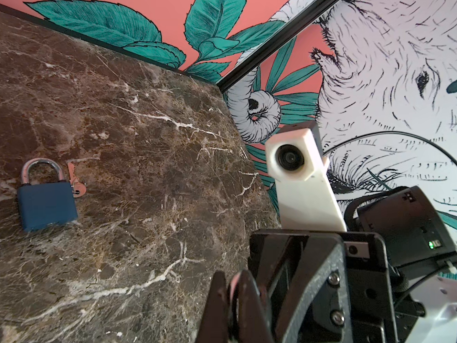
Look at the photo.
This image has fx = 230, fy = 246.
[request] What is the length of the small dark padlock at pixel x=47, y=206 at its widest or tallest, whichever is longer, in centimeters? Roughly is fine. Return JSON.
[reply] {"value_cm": 7}
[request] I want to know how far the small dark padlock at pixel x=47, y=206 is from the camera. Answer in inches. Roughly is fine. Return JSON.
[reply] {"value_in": 9}
